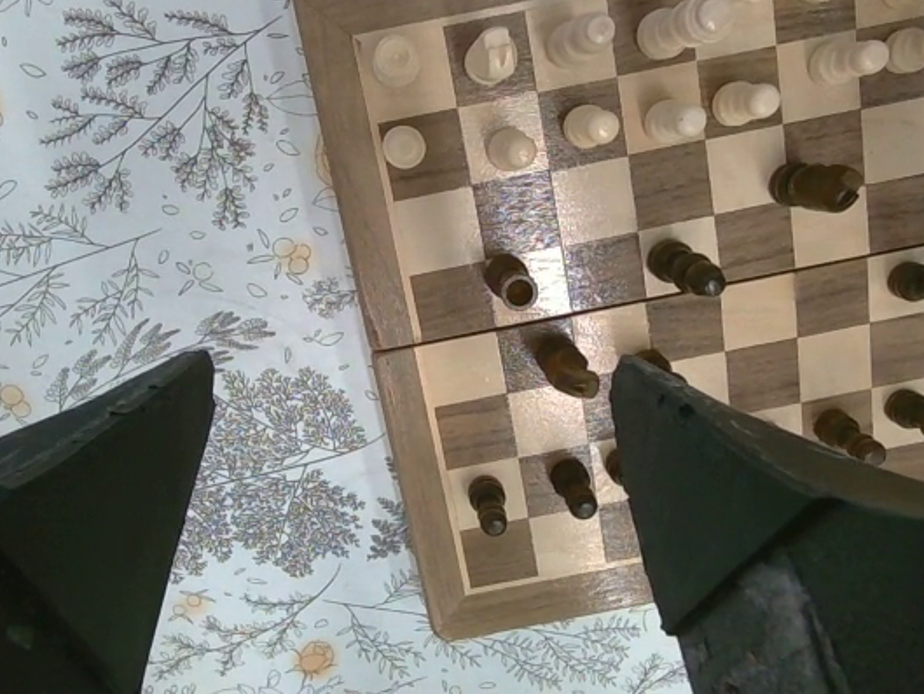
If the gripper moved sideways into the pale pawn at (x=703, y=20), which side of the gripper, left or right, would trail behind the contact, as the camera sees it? Left.
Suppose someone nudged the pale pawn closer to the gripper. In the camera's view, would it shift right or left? Left.
